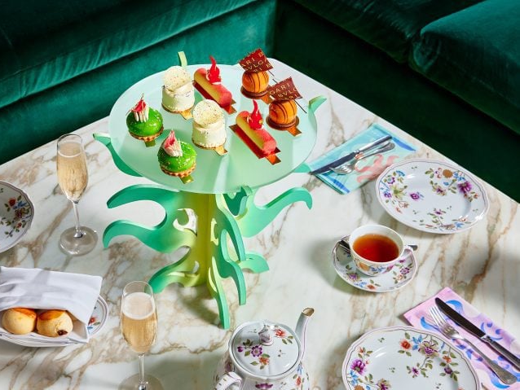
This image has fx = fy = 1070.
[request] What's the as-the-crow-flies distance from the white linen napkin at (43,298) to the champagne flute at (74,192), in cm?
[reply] 20.8
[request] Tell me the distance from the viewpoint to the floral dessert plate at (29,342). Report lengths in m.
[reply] 1.763
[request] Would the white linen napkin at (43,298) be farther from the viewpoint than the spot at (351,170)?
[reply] No.
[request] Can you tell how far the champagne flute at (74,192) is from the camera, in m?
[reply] 1.879
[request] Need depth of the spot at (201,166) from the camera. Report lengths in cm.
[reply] 180.0
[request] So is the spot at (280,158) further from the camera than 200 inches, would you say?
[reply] No.
